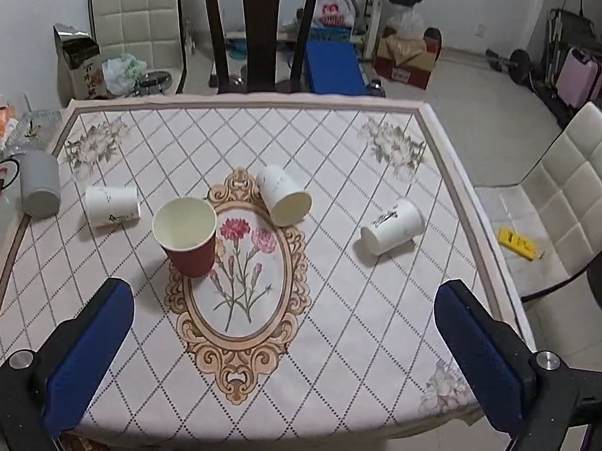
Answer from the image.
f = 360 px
Which has the lower depth value, the white paper cup near [287, 201] or the red cup near [186, 223]?
1: the white paper cup 2: the red cup
2
More than 3 cm wide: is that true of the white paper cup near [287, 201]?
1: Yes 2: No
1
What's your best estimate of how long the white paper cup near [287, 201] is?
1: 2 cm 2: 5 cm 3: 1 cm 4: 10 cm
4
